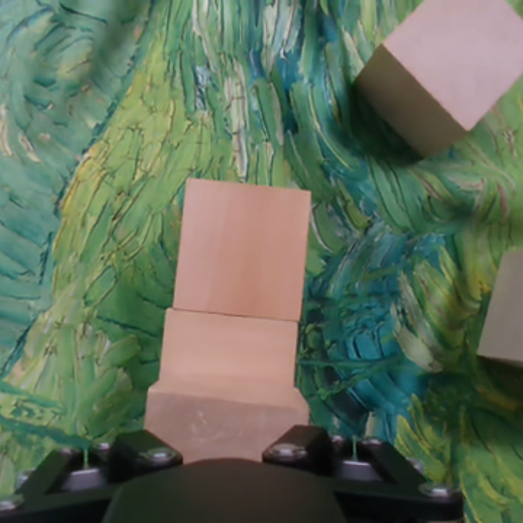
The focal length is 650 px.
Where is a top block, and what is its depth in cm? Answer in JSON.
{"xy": [244, 220], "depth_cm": 29.8}
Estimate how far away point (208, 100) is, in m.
0.358
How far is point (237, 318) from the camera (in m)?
0.295
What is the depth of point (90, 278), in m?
0.345
